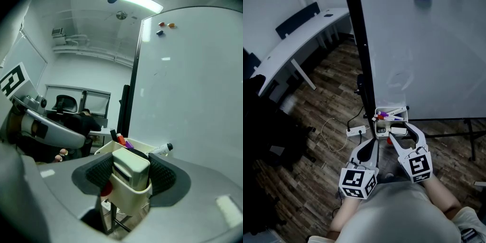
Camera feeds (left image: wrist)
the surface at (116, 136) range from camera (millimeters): 169
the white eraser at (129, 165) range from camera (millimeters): 71
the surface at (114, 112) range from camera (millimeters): 2052
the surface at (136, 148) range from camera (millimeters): 172
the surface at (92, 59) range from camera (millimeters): 1712
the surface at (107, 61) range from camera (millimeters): 1808
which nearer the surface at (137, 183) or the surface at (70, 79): surface at (137, 183)
